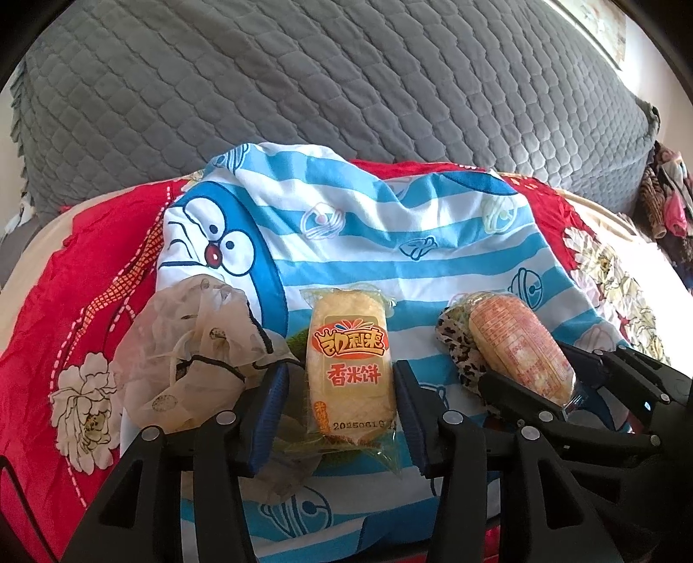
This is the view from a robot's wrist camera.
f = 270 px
| depth at the front-labelled rice cracker pack at pixel 350,368 (inches) | 4.4 |
| closest to lens, the point at 537,315 or the crumpled sheer beige bag at pixel 191,351 | crumpled sheer beige bag at pixel 191,351 |
| the point at 529,355 depth (from camera) (inches) | 4.5 |
| farther from lens, the striped Doraemon cloth at pixel 390,243 or the leopard-print scrunchie at pixel 459,351 | striped Doraemon cloth |
| camera range to the grey quilted cushion at pixel 347,87 (inches) | 12.5 |
